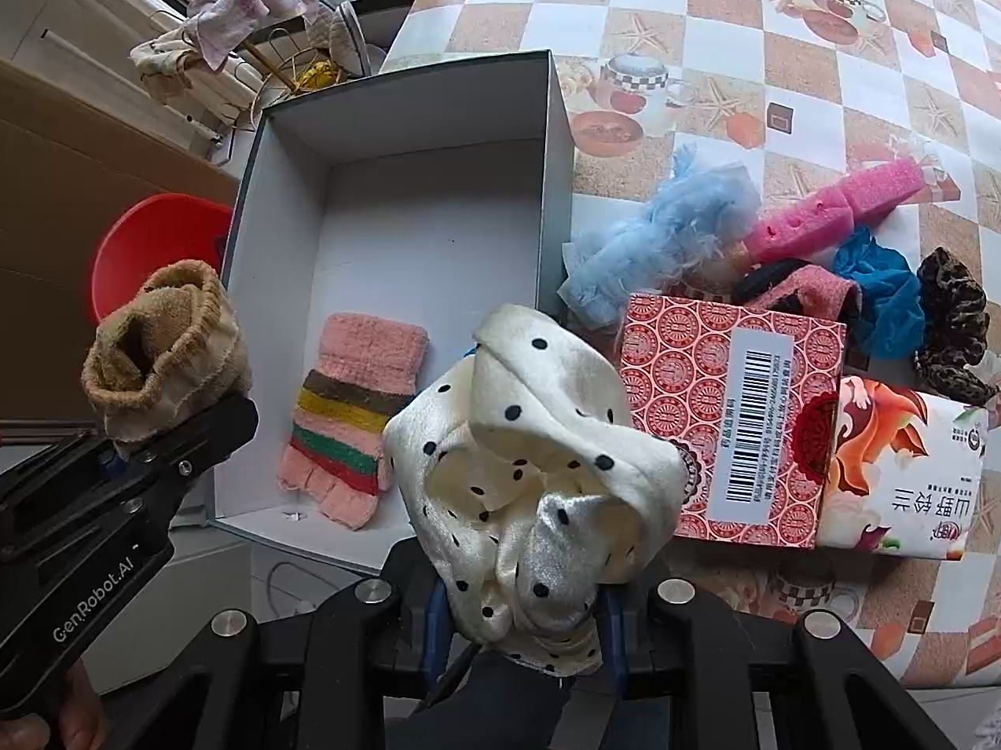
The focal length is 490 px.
(1) If the image were rotated 180 degrees, which side would the blue scrunchie at (887, 328) be on, right or left?
Solution: left
(2) Which has less clearance from the photo's top edge, the cream polka-dot scrunchie at (533, 491) or the pink sponge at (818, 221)?
Solution: the pink sponge
(3) Taking x to grow rightward, would the offset dx = x_centre - x_object for the box at (739, 385) be negative or positive?
Solution: negative
(4) Printed on a clear overhead transparency and flipped over, which side of the pink sponge would the cream polka-dot scrunchie at (533, 491) show up on, right or left?
Solution: right
(5) If the arm is centered on the cream polka-dot scrunchie at (533, 491) and needs to be centered on the pink sponge, does it move right or left in the camera view?
Solution: right
(6) Flicking between left and right images of a stereo camera here, which would appear to jump less: the cream polka-dot scrunchie at (533, 491) or the blue scrunchie at (887, 328)?
Solution: the blue scrunchie
